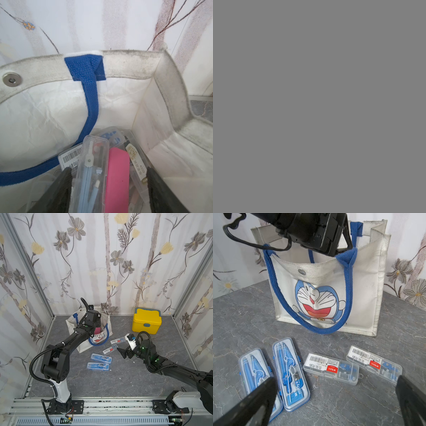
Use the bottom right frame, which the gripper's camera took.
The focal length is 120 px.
Relative to the gripper, the white canvas bag @ (364, 296) is on the right.
Measured from the camera, the white canvas bag @ (364, 296) is 26.7cm away.
